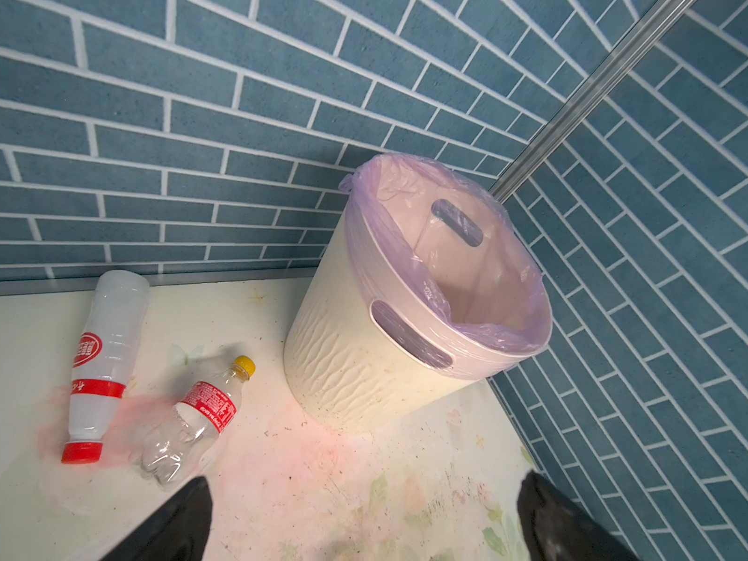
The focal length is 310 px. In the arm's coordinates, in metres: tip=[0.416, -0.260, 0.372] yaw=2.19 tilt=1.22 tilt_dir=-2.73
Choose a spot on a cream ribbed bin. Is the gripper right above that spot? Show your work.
Cream ribbed bin: at (364, 374)
Going straight down, the gripper lands at: (202, 552)
Offset right in the image ≈ 0.101 m
Offset up in the image ≈ 0.142 m
Image right, in the arm's axes = (cos(yaw), sin(yaw)) = (cos(2.19), sin(2.19)) = (-0.580, 0.814)
Image up, in the arm's axes = (-sin(yaw), cos(yaw)) = (-0.814, -0.580)
Move = offset right × image right + offset up × image up = 0.101 × (-0.580, 0.814) + 0.142 × (-0.814, -0.580) = (-0.174, 0.000) m
Target = tip + move = (0.416, -0.260) + (-0.174, 0.000) = (0.242, -0.260) m
Length of the move = √((-0.174)² + 0.000²) = 0.174 m
Lined up (within 0.02 m)? 0.174 ≥ 0.02, so no
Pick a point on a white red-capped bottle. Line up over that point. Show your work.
White red-capped bottle: at (103, 359)
Going straight down, the gripper lands at: (202, 552)
Offset right in the image ≈ -0.157 m
Offset up in the image ≈ 0.156 m
Image right, in the arm's axes = (cos(yaw), sin(yaw)) = (cos(2.19), sin(2.19)) = (-0.580, 0.814)
Image up, in the arm's axes = (-sin(yaw), cos(yaw)) = (-0.814, -0.580)
Move = offset right × image right + offset up × image up = -0.157 × (-0.580, 0.814) + 0.156 × (-0.814, -0.580) = (-0.036, -0.218) m
Target = tip + move = (0.416, -0.260) + (-0.036, -0.218) = (0.380, -0.478) m
Length of the move = √((-0.036)² + (-0.218)²) = 0.221 m
Lined up before moving (within 0.02 m)? 0.221 ≥ 0.02, so no
